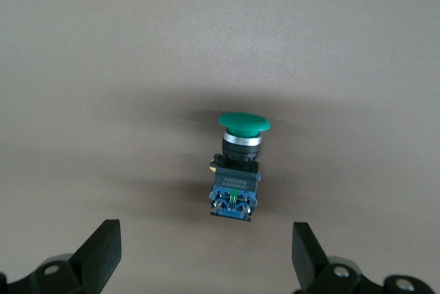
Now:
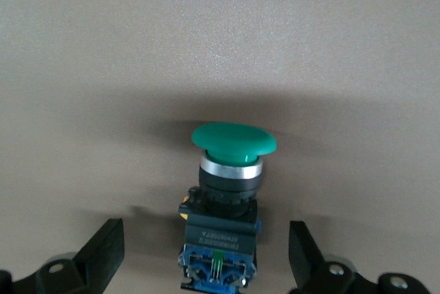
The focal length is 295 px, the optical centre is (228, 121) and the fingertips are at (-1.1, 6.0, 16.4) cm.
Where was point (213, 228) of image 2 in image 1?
[231, 176]
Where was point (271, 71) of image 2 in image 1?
[268, 79]
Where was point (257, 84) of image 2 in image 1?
[259, 88]
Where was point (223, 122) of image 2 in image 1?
[236, 112]
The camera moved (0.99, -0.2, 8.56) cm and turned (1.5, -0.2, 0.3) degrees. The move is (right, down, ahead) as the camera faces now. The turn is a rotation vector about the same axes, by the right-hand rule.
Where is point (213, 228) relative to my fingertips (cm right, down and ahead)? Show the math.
In image 1: (231, 176)
Lens distortion: small
With the camera's turn undone = (231, 176) rotated by (-1.5, 0.2, -0.3) degrees = (232, 184)
Disparity in y = 184 - 228 = -44 px
Pixels from centre = 184 - 121 = 63 px
Depth = (focal length * move down - pixels from centre * move ahead) / disparity = (295 * (-0.2) - 63 * 8.56) / (-44) = (-59 - 539.28) / (-44) = -598.28 / (-44) = 13.6 cm
Right of the camera = (x - centre x) * depth / focal length = (213 - 228) * 13.6 / 295 = -0.7 cm
Down from the camera = (y - centre y) * depth / focal length = (228 - 121) * 13.6 / 295 = 4.9 cm
From the fingertips = (right, down, depth) - fingertips = (-0.7, 4.9, 13.6) - (-1.1, 6.0, 16.4) = (0.4, -1.1, -2.8) cm
Would closing now pinch that exact spot? maybe
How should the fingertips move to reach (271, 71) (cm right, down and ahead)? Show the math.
In image 1: (268, 79)
Lens distortion: small
With the camera's turn undone = (268, 79) rotated by (-1.5, 0.2, -0.3) degrees = (269, 87)
Disparity in y = 87 - 71 = 16 px
Pixels from centre = 87 - 121 = -34 px
Depth = (focal length * move down - pixels from centre * move ahead) / disparity = (295 * (-0.2) - (-34) * 8.56) / 16 = (-59 - (-291.04)) / 16 = 232.04 / 16 = 14.5 cm
Right of the camera = (x - centre x) * depth / focal length = (271 - 228) * 14.5 / 295 = 2.1 cm
Down from the camera = (y - centre y) * depth / focal length = (71 - 121) * 14.5 / 295 = -2.5 cm
From the fingertips = (right, down, depth) - fingertips = (2.1, -2.5, 14.5) - (-1.1, 6.0, 16.4) = (3.2, -8.5, -1.9) cm
Would closing now pinch that exact spot? no
